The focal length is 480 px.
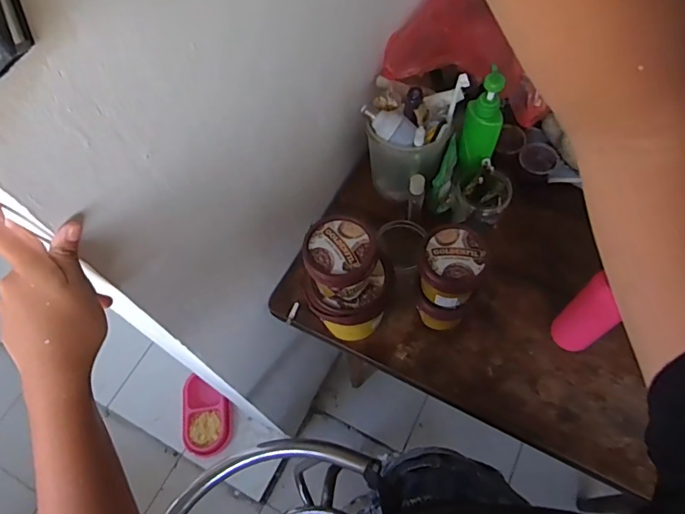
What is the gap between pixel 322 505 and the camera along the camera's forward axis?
3.338 ft

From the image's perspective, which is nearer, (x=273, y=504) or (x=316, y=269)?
(x=316, y=269)

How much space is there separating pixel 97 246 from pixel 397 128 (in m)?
0.489

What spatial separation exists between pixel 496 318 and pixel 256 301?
40.2cm

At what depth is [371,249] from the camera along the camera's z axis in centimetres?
60.5

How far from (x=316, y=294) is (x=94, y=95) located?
39.9 cm

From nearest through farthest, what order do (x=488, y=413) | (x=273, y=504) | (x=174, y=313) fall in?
(x=174, y=313), (x=488, y=413), (x=273, y=504)

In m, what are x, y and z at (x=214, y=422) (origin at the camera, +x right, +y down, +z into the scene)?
(-0.404, 0.522, 1.509)

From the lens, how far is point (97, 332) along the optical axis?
367mm

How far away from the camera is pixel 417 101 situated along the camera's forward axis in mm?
734

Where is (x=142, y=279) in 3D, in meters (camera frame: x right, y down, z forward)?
(-0.207, 0.024, 0.494)

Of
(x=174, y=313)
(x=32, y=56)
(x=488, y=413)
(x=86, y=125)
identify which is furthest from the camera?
(x=488, y=413)

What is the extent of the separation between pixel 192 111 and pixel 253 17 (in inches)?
4.47

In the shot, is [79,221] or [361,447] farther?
[361,447]

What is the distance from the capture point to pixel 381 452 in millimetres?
1506

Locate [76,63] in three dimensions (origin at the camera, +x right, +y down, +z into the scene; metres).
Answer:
(-0.188, -0.136, 0.337)

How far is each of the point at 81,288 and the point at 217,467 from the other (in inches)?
21.45

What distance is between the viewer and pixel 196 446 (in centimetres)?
149.3

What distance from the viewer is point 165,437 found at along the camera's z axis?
1.541 metres

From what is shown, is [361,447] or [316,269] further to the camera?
[361,447]

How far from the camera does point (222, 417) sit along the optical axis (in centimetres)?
151.6

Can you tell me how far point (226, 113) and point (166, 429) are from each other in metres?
1.340

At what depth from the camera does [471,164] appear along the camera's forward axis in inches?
32.10
